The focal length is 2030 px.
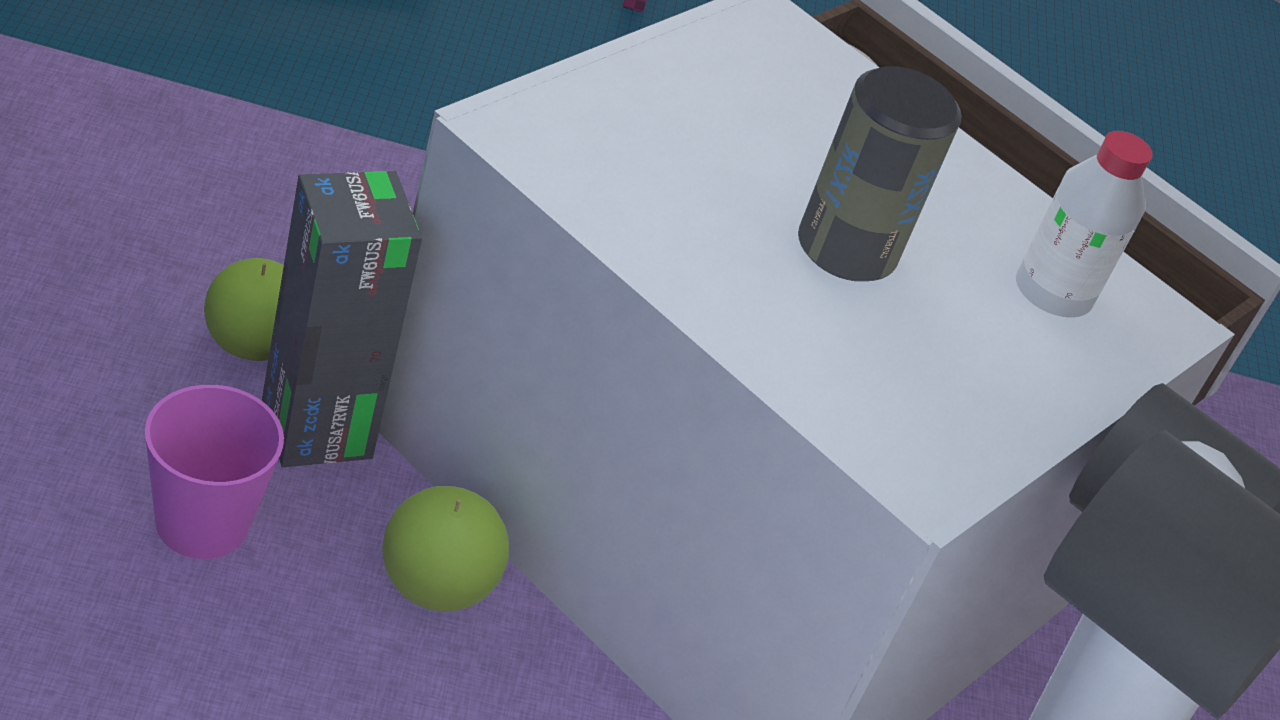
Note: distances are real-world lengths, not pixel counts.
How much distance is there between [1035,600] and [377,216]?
20.45 inches

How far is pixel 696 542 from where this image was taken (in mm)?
1246

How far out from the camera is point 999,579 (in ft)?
4.155

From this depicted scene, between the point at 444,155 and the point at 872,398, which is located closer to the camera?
the point at 872,398

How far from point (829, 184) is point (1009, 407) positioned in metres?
0.171

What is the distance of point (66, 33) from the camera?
10.328ft

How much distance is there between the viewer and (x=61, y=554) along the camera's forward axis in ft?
4.298

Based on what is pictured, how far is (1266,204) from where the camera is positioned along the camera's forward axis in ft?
11.874

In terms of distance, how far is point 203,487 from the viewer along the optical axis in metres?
1.267

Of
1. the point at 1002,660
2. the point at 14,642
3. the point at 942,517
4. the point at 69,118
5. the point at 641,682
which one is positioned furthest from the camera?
the point at 69,118

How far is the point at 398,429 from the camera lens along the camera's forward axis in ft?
4.700

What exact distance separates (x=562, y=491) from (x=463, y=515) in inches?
2.61

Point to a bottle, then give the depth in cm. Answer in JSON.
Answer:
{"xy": [1086, 228], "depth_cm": 122.9}

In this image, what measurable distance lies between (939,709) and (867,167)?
16.35 inches

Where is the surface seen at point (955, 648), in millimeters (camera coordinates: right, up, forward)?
(203, -186, 1304)

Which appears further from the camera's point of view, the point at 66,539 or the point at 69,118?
the point at 69,118

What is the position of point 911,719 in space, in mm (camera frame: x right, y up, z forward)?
(181, -239, 1349)

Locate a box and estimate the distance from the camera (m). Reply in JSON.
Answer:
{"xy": [340, 314], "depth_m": 1.315}

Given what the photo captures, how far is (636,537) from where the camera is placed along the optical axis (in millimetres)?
1287
